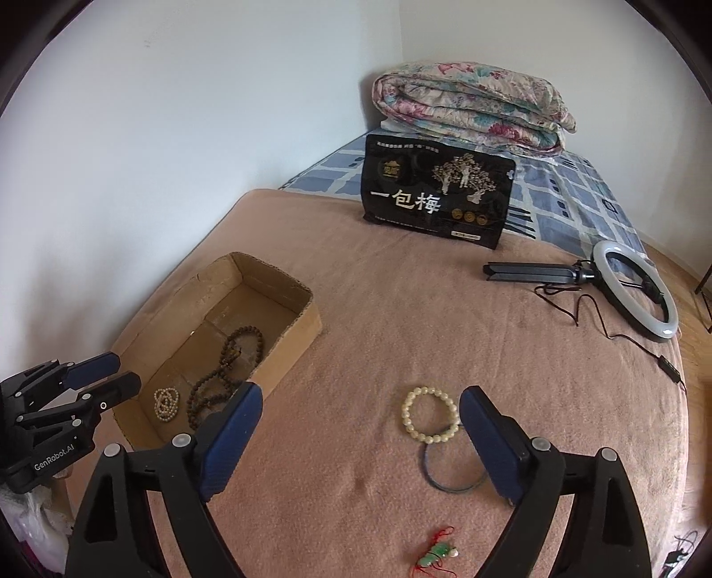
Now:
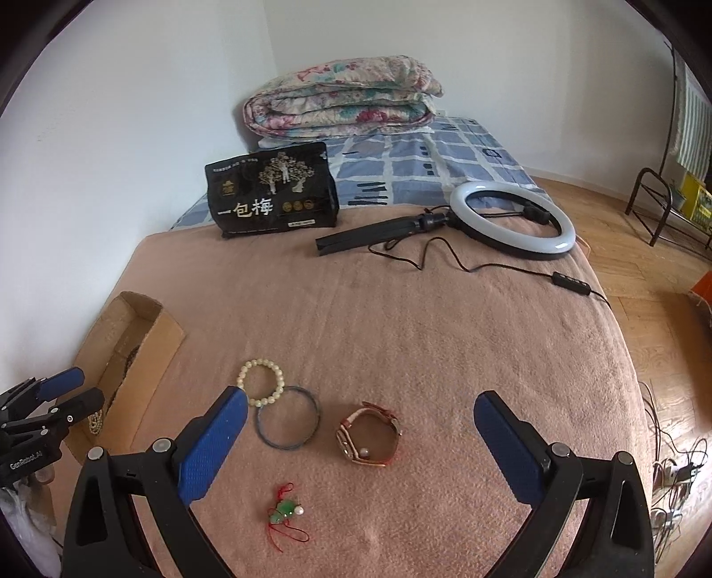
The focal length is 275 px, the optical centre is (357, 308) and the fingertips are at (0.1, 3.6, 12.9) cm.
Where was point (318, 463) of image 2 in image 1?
[482, 508]
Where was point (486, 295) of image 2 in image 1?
[619, 366]
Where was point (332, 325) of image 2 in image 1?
[506, 366]
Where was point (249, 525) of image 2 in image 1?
[391, 566]
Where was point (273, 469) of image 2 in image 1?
[434, 512]
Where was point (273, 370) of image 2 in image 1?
[447, 403]
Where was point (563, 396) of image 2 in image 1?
[649, 468]
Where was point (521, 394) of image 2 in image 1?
[629, 461]
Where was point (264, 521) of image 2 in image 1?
[410, 563]
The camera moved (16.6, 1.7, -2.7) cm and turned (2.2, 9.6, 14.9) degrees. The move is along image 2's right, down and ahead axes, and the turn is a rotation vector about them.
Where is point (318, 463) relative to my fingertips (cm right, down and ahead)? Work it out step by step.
Match in image 1: (482, 508)
Lens distortion: too large to triangulate
Depth by eye ~ 22.7 cm
Right of the camera ~ -3.7 cm
Down from the camera ~ 14.5 cm
From the fingertips = (right, down, depth) - fingertips = (-3.7, 14.5, 22.7) - (0.1, 3.6, 12.9) = (-3.8, 10.9, 9.8) cm
Between the fingers? no
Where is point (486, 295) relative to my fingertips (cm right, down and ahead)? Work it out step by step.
Match in image 1: (619, 366)
Lens distortion: too large to triangulate
Depth by eye ~ 33.1 cm
Right of the camera ~ 16.8 cm
Down from the camera ~ -1.7 cm
From the fingertips = (right, down, depth) - fingertips = (16.8, -1.7, 33.1) - (0.1, 3.6, 12.9) = (16.7, -5.3, 20.2) cm
Between the fingers? no
